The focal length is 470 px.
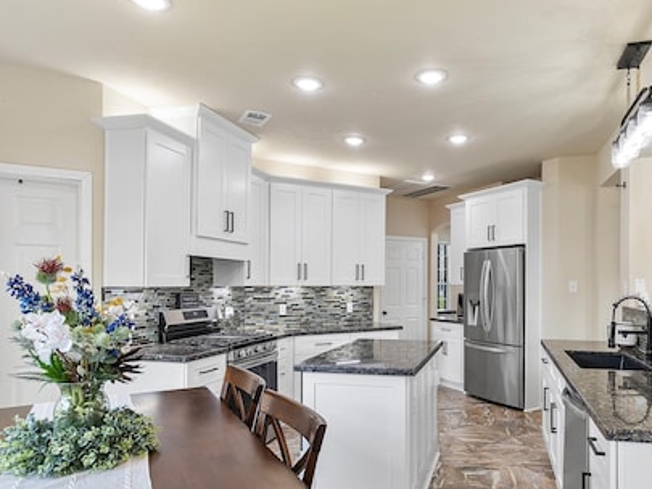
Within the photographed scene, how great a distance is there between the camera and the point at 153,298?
150 inches

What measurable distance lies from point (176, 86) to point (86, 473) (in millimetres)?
2661

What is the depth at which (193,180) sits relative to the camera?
3.63 metres

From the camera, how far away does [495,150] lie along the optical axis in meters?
4.59

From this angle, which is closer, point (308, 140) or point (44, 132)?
point (44, 132)

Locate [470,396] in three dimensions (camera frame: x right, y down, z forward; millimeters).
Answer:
(1711, 1785, 5292)

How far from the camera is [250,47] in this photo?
2760 millimetres

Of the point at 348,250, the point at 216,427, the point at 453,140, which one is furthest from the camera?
the point at 348,250

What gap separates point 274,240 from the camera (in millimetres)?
4980

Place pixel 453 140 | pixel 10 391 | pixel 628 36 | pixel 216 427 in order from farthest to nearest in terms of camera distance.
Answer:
pixel 453 140
pixel 10 391
pixel 628 36
pixel 216 427

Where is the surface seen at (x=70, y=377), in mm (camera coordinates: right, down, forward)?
(-716, 382, 1439)

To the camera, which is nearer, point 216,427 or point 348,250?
point 216,427

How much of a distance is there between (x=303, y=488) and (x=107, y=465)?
55cm

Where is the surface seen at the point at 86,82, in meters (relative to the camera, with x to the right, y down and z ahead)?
(-1.51, -1.03, 3.33)

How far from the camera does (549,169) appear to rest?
4834mm

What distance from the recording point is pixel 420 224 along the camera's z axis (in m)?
7.24

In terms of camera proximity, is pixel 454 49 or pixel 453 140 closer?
pixel 454 49

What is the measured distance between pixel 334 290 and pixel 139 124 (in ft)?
9.77

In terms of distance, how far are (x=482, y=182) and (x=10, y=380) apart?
5215 millimetres

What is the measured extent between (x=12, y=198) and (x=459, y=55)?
2822mm

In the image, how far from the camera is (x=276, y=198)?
5008 mm

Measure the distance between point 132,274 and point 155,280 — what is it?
0.14 m

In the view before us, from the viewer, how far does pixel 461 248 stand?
5785 mm
